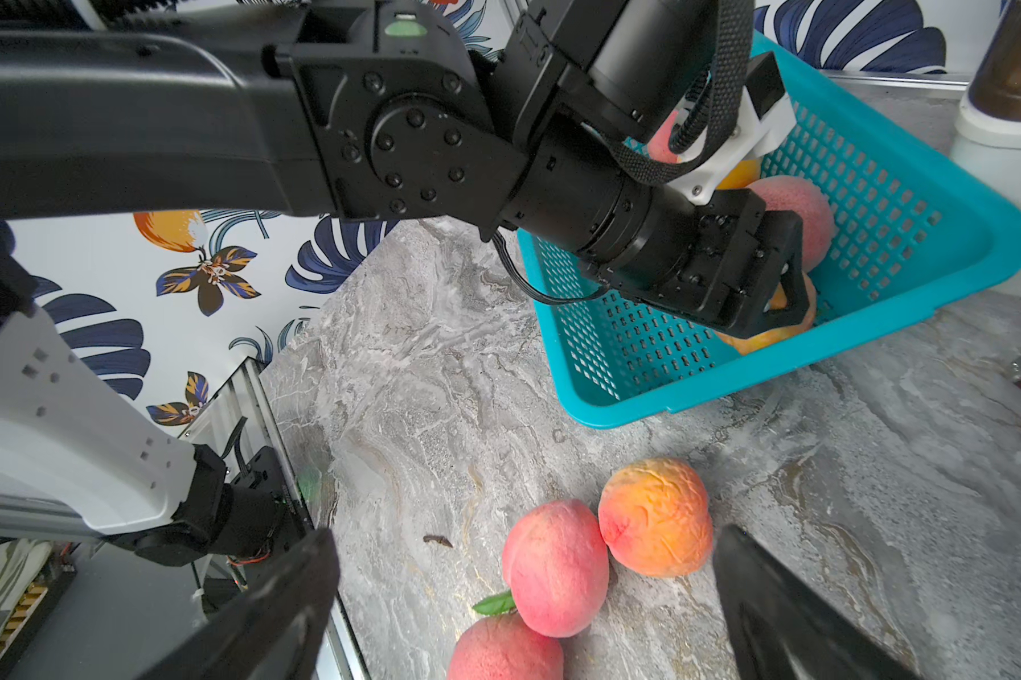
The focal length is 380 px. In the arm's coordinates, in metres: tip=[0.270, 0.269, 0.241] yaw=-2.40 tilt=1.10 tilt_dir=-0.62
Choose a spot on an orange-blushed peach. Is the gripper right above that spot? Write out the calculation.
Orange-blushed peach: pixel (657, 517)
Spot straight below the gripper: (653, 591)
Error right in the image ≈ 0.016 m
Error up in the image ≈ 0.033 m
Image right, in the arm's axes = (cos(yaw), sin(yaw)) = (cos(-2.40), sin(-2.40)) = (-0.737, -0.675)
Image up, in the arm's axes = (-sin(yaw), cos(yaw)) = (0.675, -0.737)
Move = error right * image right + error up * image up = 0.016 * (-0.737, -0.675) + 0.033 * (0.675, -0.737) = (0.010, -0.035) m
Goal = tip + move = (0.270, 0.269) + (0.010, -0.035) = (0.280, 0.234) m
Length of the move = sqrt(0.010^2 + (-0.035)^2) = 0.036 m
Lined up (within 0.02 m)? 0.036 >= 0.02, so no
